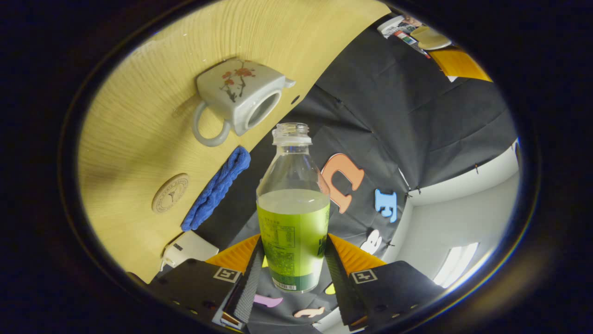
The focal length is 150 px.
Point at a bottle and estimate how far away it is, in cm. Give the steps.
Pixel: (293, 189)
Edges: (257, 208), (329, 208)
Size in pixels = 329 - 257 = 72 px
Actual size ≈ 5.4 cm
Distance = focal length × actual size / size in pixels = 150 × 5.4 / 72 = 11.2 cm
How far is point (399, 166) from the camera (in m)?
1.20
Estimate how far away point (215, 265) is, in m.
0.06
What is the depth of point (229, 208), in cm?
56.9
